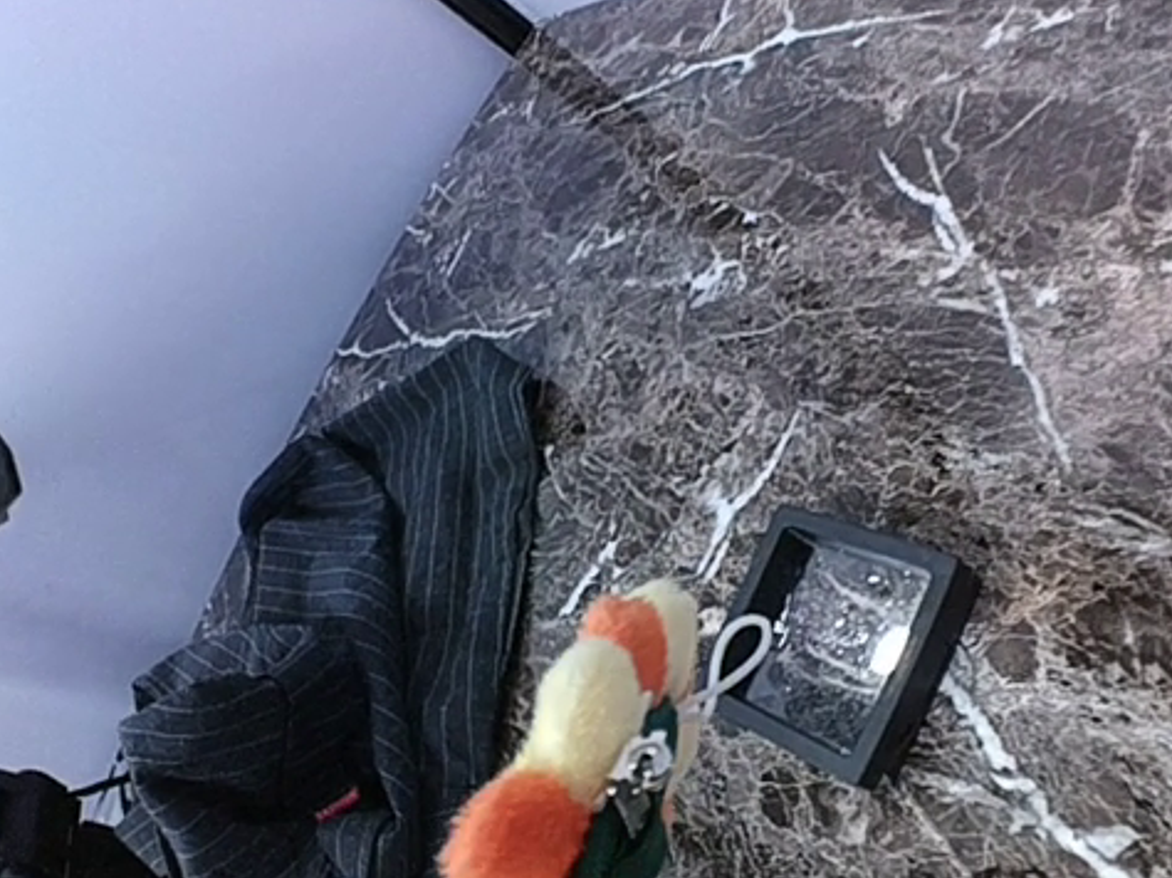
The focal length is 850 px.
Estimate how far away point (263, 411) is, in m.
0.700
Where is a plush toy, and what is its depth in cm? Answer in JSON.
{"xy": [557, 842], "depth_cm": 8.1}
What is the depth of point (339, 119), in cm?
66.2
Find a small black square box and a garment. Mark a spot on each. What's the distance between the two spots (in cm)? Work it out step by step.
Small black square box: at (866, 607), depth: about 25.0 cm
Garment: at (386, 528), depth: about 43.6 cm
Difference in the image plane: about 18.8 cm
Depth difference = 43.6 - 25.0 = 18.6 cm
Total distance = sqrt(difference in the image plane^2 + depth difference^2) = sqrt(18.8^2 + 18.6^2) = 26.4 cm
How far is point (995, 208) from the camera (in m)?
0.266
